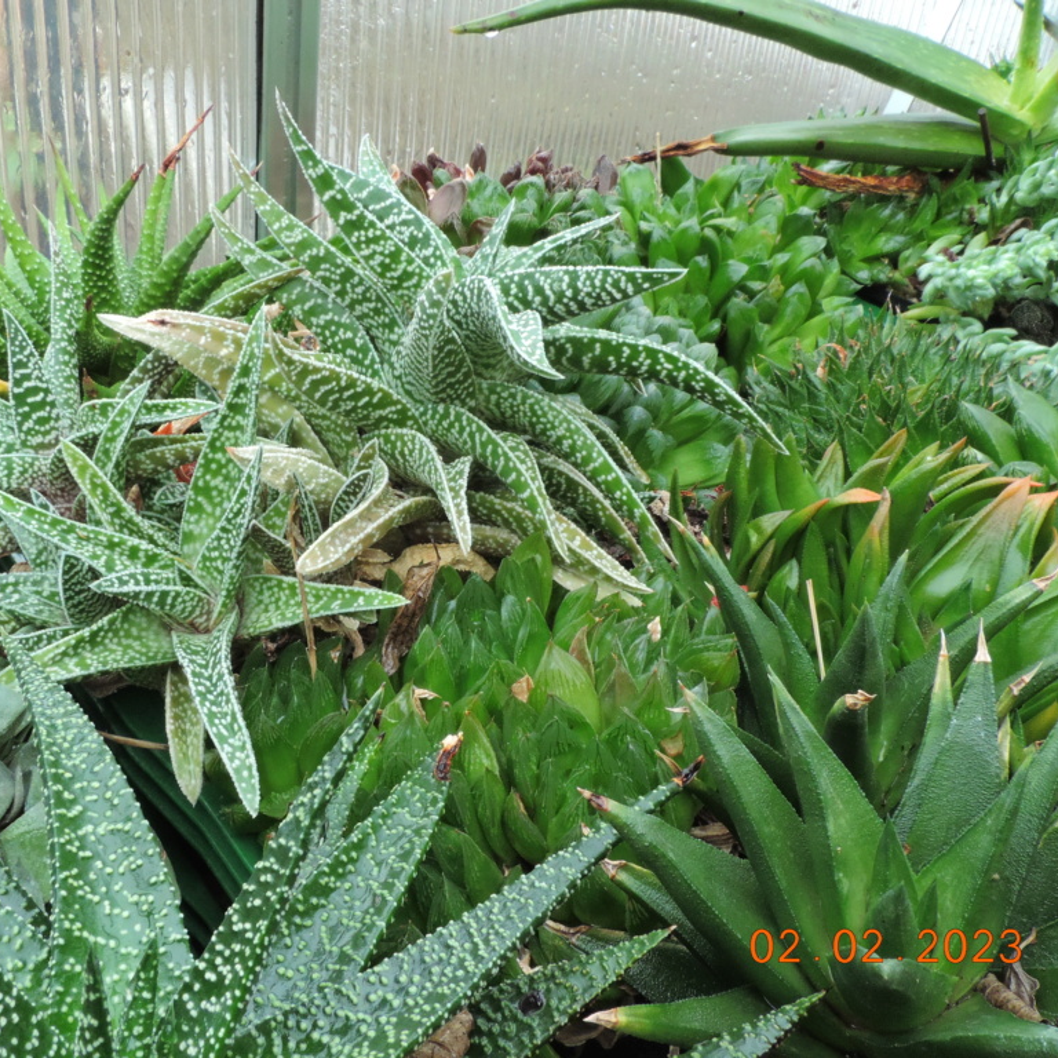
As far as I can tell, the rosette of pointed leaves at column 453, row 351 is 0.32 metres from the camera.
Ranking the spot at pixel column 68, row 422 and the spot at pixel column 613, row 765 by depth, the farther comes out as the spot at pixel column 68, row 422.
The straight-line distance between the spot at pixel column 613, row 765 and the rosette of pointed leaves at column 453, row 351 is 0.12 metres.
The distance between the camera and the spot at pixel column 429, row 415 comes out to 0.34 metres.
From where the picture was taken, the spot at pixel column 181, row 329 is about 0.33 metres away.
